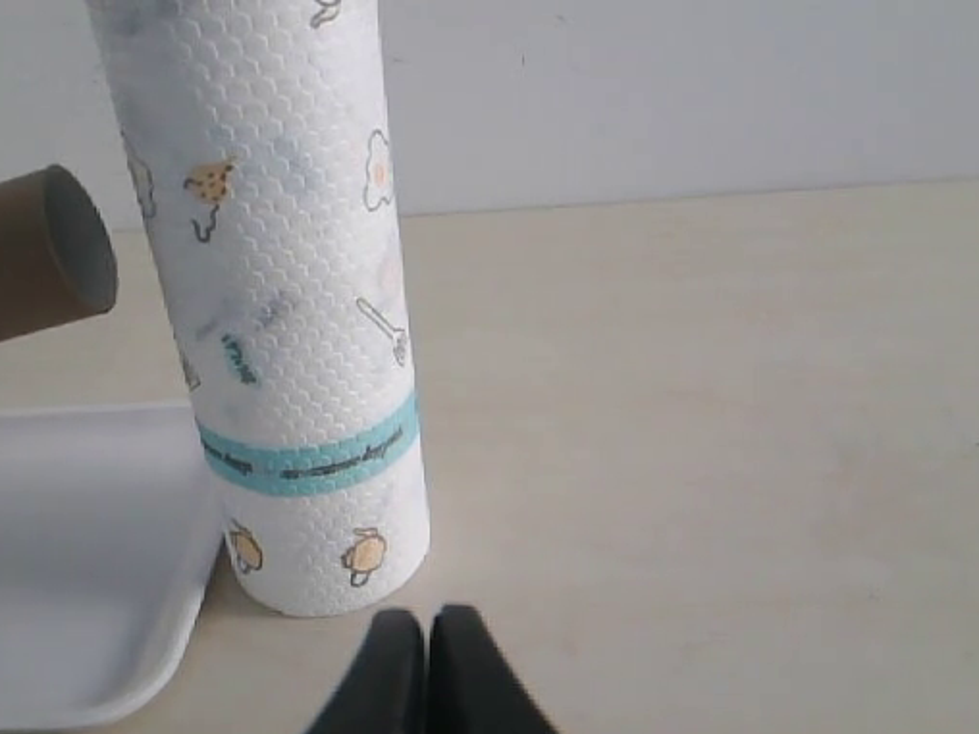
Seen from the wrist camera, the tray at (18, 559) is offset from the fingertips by 17.2 cm left.
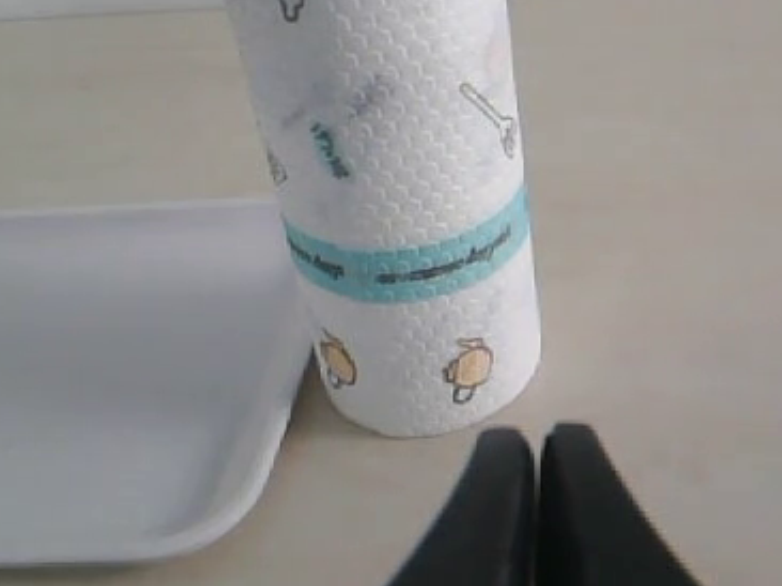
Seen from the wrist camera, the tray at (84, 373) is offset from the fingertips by 17.3 cm left.
